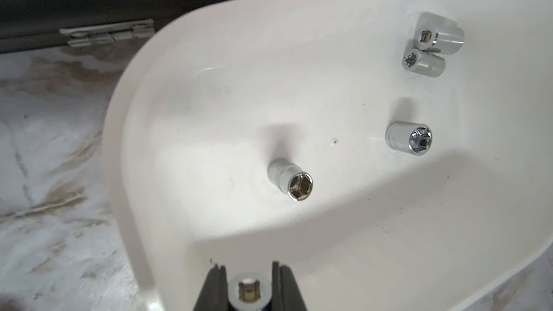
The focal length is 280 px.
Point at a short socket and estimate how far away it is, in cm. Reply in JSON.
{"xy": [438, 33], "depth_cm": 18.3}
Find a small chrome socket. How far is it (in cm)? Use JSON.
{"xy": [407, 136], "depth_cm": 18.2}
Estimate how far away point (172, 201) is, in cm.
15.8
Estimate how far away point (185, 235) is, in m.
0.162
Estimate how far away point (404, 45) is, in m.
0.193
